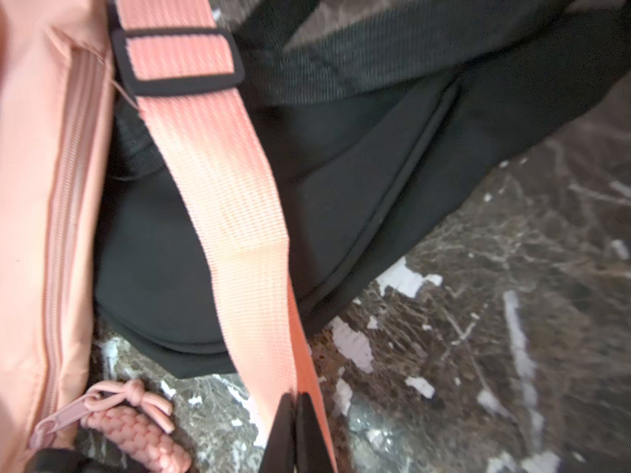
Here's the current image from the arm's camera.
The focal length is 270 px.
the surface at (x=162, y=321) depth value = 129 millimeters.
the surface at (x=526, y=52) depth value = 93 millimeters.
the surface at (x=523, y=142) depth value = 100 millimeters.
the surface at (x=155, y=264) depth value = 134 millimeters.
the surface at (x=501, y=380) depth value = 114 millimeters.
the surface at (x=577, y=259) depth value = 111 millimeters.
